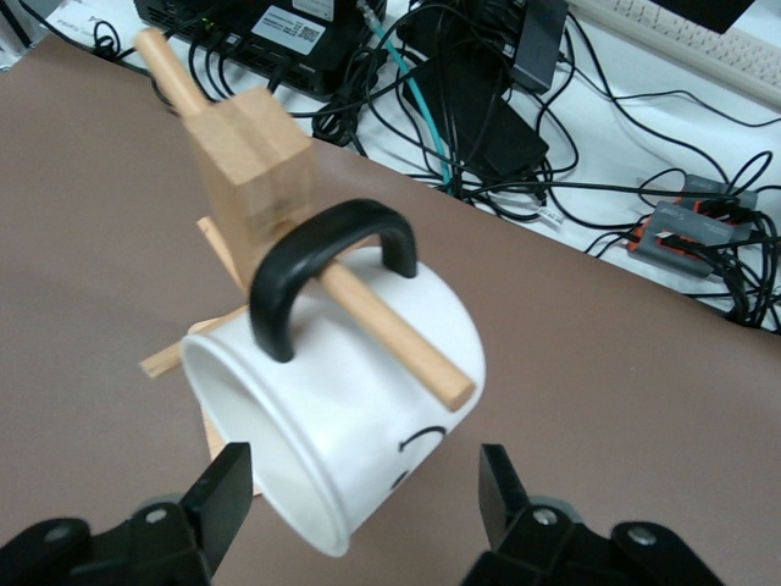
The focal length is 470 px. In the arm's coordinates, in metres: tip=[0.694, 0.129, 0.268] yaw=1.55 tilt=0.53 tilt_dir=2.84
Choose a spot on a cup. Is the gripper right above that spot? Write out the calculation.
Cup: at (367, 403)
Where the gripper would land: (364, 477)
Offset right in the image ≈ -0.002 m
Offset up in the image ≈ 0.020 m
Image right, in the arm's axes = (cos(yaw), sin(yaw)) = (cos(1.55), sin(1.55)) = (0.021, 1.000)
Image up, in the arm's axes = (-sin(yaw), cos(yaw)) = (-1.000, 0.021)
Move = offset right × image right + offset up × image up = -0.002 × (0.021, 1.000) + 0.020 × (-1.000, 0.021) = (-0.020, -0.002) m
New position = tip + move = (0.694, 0.129) + (-0.020, -0.002) = (0.674, 0.127) m
Length of the move = √((-0.020)² + (-0.002)²) = 0.02010 m
Lined up (within 0.02 m)? 0.02010 ≥ 0.02, so no
